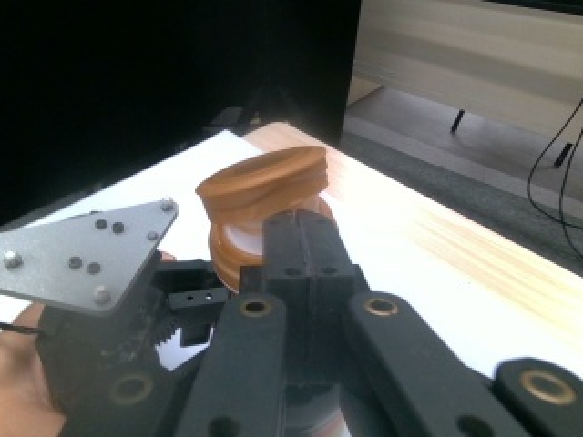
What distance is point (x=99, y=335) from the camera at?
The camera is 0.161 m from point (x=99, y=335).

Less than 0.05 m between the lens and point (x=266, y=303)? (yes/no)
no

